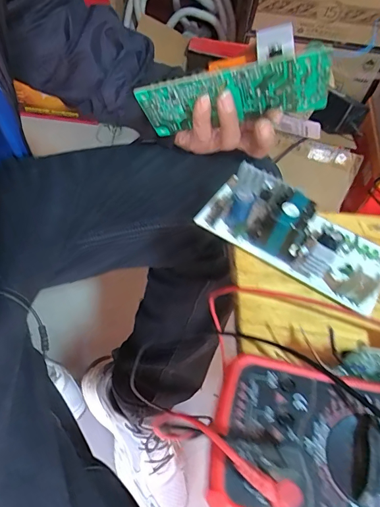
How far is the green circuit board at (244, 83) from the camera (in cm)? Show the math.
Opposite edges: (146, 117), (331, 73)
Real span ≈ 17.4 cm
Span in the image = sqrt((331 - 146)^2 + (117 - 73)^2) = 190 px
Focal length ≈ 390 px
Distance from the camera = focal length * real span / span in the image = 390 * 17.4 / 190 = 35.7 cm
